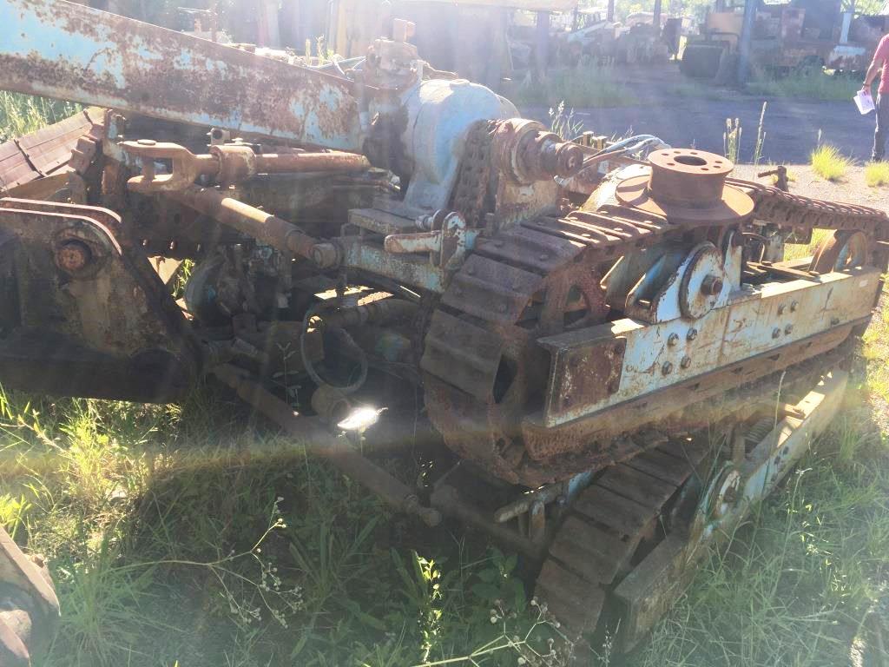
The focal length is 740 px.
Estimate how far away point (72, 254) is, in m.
2.627
